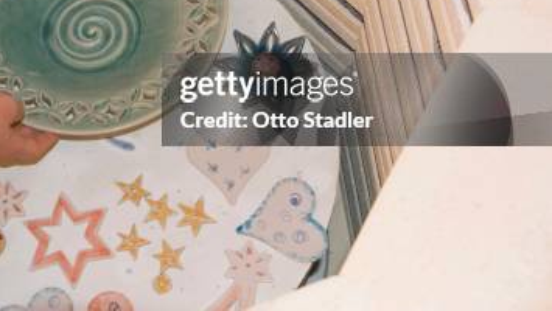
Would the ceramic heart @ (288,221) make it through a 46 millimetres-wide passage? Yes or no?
No
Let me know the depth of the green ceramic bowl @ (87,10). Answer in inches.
70.5 inches
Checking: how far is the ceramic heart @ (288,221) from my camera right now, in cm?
172.2 centimetres
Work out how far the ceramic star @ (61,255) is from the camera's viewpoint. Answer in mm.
1744 millimetres
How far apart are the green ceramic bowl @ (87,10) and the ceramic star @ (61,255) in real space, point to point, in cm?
27.4 centimetres
